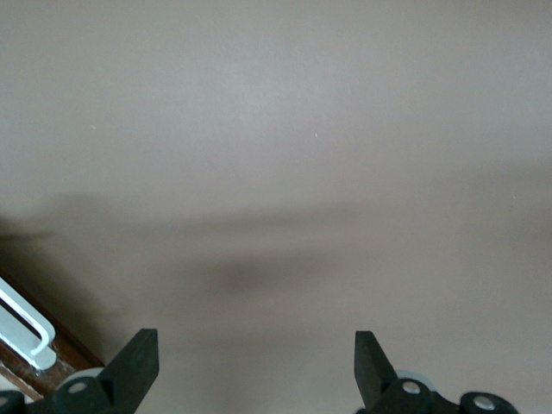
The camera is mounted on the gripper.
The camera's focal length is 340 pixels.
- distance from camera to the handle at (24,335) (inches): 15.3
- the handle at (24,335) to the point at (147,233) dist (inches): 8.1
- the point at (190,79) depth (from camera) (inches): 19.4
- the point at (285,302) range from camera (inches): 23.0
